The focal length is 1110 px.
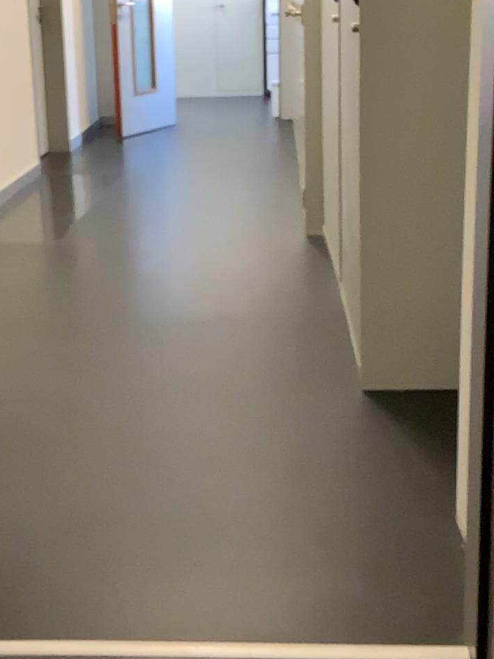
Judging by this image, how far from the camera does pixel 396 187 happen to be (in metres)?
2.86

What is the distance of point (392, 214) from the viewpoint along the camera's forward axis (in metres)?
2.88

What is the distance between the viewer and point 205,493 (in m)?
2.42

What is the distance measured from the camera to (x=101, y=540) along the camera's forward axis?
7.26 ft

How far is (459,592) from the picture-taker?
77.5 inches

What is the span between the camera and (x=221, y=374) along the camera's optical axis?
10.4 ft

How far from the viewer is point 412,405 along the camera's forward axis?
2931 mm

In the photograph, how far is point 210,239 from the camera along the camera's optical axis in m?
4.79

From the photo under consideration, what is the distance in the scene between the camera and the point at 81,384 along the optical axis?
10.2 ft

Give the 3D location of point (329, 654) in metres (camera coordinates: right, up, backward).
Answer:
(0.13, -0.52, -1.83)
